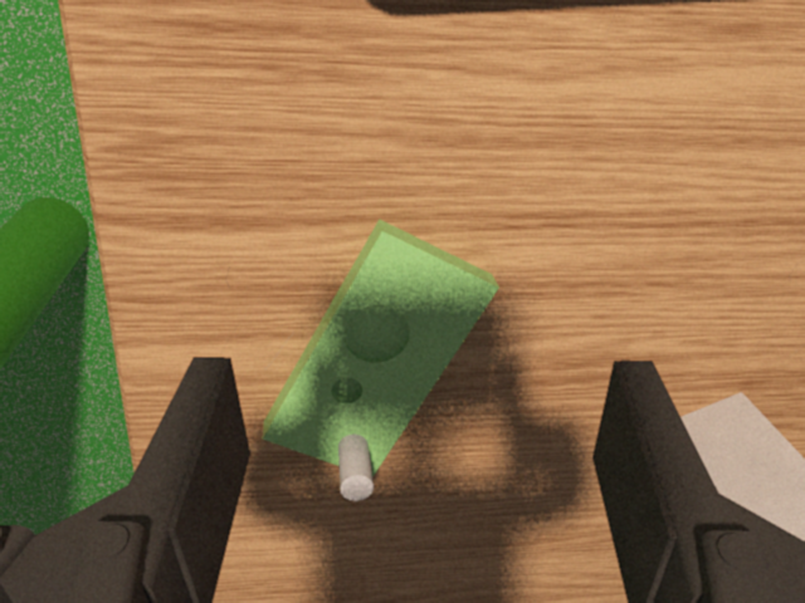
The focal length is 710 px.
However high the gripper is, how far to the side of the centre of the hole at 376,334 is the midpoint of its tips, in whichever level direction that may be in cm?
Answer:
6
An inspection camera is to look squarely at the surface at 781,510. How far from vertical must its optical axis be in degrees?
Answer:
90
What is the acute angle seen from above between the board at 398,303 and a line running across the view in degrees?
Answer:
60
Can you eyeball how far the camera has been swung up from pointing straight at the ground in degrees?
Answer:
28
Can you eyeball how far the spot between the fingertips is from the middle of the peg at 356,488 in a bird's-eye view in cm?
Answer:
11
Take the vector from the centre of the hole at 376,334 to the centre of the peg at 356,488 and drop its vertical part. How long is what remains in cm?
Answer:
5
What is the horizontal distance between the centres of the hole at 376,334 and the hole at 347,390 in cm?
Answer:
3
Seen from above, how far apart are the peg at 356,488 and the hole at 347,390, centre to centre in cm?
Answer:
3
